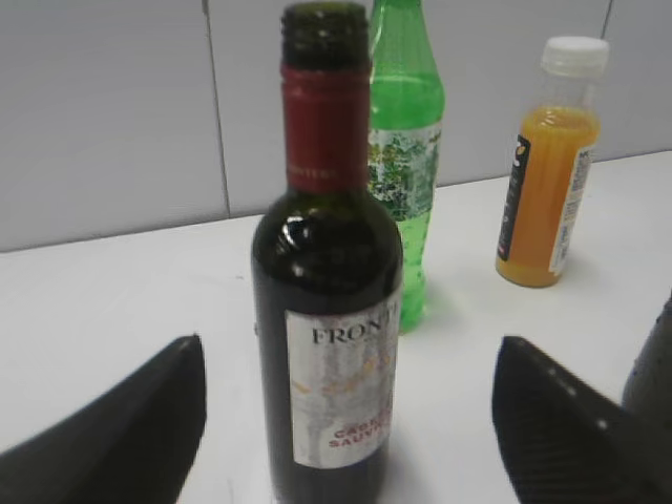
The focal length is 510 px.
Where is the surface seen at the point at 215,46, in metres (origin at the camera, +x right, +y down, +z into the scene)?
(-0.101, -0.156, 0.424)

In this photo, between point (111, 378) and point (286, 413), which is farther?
point (111, 378)

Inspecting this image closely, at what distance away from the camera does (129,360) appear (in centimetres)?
33.4

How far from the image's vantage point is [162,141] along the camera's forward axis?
450 mm

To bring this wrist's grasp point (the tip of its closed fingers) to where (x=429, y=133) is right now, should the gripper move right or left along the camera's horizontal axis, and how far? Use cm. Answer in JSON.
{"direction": "right", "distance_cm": 4.7}

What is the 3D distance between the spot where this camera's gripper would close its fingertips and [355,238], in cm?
6.1

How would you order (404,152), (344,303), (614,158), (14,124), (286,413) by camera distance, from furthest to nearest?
1. (614,158)
2. (14,124)
3. (404,152)
4. (286,413)
5. (344,303)

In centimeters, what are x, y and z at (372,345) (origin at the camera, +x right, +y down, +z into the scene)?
(1.2, 4.0, 18.7)

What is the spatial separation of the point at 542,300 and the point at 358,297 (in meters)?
0.260

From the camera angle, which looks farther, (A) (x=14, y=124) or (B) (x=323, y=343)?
(A) (x=14, y=124)

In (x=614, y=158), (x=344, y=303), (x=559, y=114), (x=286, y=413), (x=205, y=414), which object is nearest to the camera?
(x=205, y=414)

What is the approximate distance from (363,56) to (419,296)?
22.1 cm

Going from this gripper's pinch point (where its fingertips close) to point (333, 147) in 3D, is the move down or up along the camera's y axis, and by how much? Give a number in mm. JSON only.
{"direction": "up", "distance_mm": 61}

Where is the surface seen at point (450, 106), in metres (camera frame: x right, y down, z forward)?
(0.113, -0.132, 0.524)

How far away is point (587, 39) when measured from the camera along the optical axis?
0.343 meters

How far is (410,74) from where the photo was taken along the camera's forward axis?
269mm

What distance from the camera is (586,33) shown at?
53.4 cm

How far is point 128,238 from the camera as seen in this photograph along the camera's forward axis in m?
0.468

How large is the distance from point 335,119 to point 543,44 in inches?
17.59

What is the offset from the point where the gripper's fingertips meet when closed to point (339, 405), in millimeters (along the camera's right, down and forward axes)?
(-2, 31, 75)

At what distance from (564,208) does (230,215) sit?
30.1 centimetres

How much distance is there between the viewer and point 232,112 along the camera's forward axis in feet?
1.497

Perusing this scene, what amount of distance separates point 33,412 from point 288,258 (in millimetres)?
223

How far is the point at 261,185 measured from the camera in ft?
1.643

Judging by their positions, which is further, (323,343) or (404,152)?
(404,152)

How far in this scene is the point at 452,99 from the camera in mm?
521

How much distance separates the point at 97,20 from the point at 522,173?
0.333 metres
